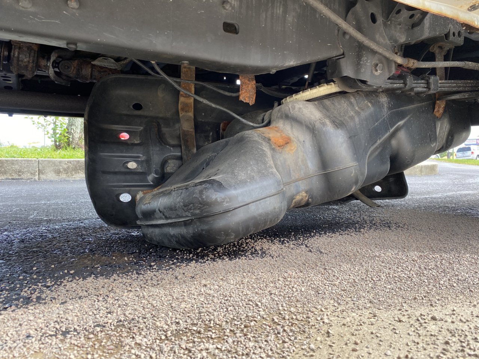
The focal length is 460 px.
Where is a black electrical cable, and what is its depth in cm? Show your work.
Location: (204, 100)
Edges: (131, 59), (263, 126)
Size in pixels = √((263 − 131)² + (126 − 59)²) = 148 px
True size ≈ 38.0 cm
Distance from the camera = focal length × true size / size in pixels = 460 × 38.0 / 148 = 118.1 cm
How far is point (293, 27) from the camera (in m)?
1.05
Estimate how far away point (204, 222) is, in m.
1.00
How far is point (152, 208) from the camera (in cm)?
109.0
